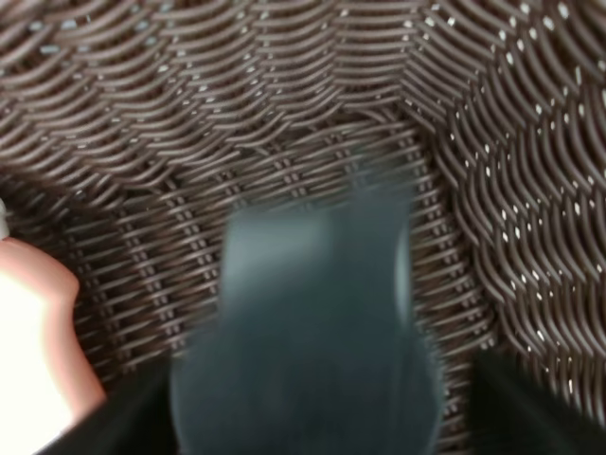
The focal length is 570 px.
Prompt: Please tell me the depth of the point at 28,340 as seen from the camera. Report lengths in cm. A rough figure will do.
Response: 21

